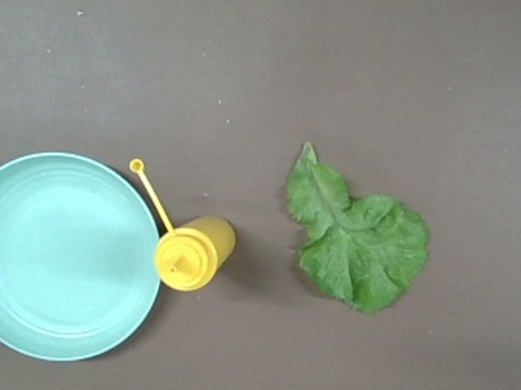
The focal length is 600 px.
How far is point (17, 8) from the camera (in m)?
0.56
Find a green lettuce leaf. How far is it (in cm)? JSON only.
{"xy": [364, 253], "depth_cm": 57.2}
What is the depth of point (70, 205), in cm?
57.3
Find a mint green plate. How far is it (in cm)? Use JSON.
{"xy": [56, 236], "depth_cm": 57.6}
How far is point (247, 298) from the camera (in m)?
0.59
